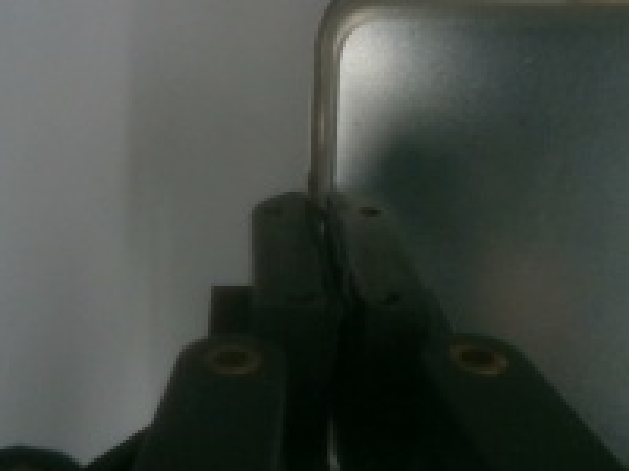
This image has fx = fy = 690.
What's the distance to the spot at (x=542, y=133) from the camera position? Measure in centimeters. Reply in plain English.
About 11.9 cm.
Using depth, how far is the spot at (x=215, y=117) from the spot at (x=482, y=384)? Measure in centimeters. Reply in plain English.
My estimate is 10.7 cm.
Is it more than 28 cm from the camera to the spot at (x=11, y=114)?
nope
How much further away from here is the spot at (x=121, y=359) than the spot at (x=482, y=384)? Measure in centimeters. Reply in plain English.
7.6 cm behind.
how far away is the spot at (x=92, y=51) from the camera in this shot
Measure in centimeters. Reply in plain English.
It's roughly 15.0 cm from the lens.
